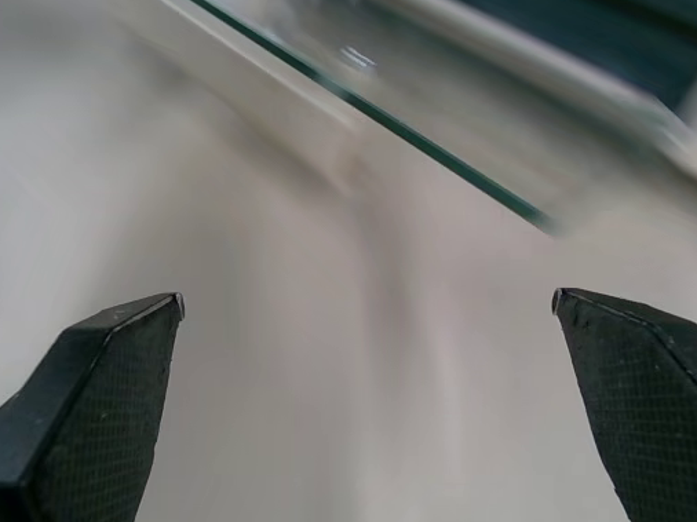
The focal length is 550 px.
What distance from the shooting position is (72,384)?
0.212 feet

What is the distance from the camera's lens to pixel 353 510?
0.15 metres

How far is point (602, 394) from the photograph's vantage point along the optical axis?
3.38 inches

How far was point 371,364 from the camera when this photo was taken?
0.18 m

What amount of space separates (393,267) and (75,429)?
157mm

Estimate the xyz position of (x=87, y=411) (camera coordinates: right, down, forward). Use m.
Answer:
(-0.032, 0.018, 0.065)

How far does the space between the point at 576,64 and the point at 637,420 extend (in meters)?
0.19

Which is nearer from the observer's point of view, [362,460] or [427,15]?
[362,460]

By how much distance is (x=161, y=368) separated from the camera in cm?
9.1

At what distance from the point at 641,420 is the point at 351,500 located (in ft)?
0.31

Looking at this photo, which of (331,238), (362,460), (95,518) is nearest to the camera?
(95,518)

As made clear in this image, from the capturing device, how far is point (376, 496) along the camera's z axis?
0.15m

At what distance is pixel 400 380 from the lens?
0.18 meters

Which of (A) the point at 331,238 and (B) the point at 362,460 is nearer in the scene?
(B) the point at 362,460

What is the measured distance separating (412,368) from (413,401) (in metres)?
0.01

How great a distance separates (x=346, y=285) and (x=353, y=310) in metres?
0.01

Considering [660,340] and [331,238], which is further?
[331,238]

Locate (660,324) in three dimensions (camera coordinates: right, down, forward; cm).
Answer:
(4.4, 0.9, 7.6)

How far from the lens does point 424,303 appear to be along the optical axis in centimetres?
19.9

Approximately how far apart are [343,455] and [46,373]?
10.7 centimetres

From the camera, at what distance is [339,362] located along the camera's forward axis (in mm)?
181

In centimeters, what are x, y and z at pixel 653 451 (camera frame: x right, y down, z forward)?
(4.1, 2.6, 7.2)

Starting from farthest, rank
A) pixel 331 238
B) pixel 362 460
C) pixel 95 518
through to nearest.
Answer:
pixel 331 238 → pixel 362 460 → pixel 95 518
